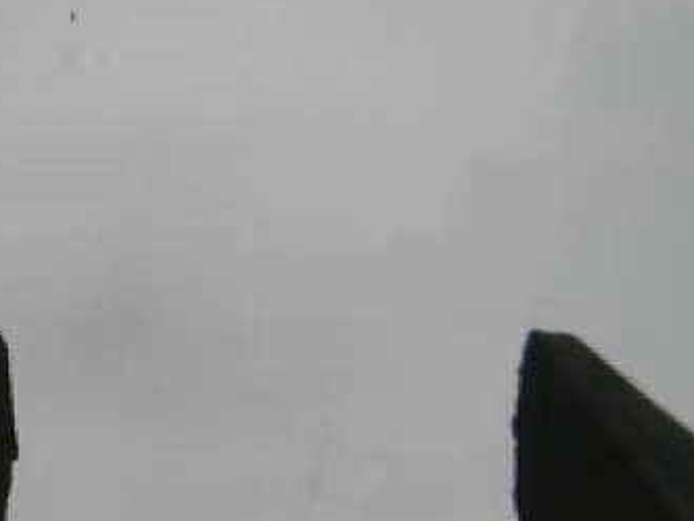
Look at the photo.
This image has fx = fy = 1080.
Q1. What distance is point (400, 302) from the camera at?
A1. 379 mm

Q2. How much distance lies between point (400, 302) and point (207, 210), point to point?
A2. 78 mm

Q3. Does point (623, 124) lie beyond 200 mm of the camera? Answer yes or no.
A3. Yes

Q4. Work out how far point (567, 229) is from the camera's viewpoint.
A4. 393 mm

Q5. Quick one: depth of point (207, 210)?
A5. 394 mm

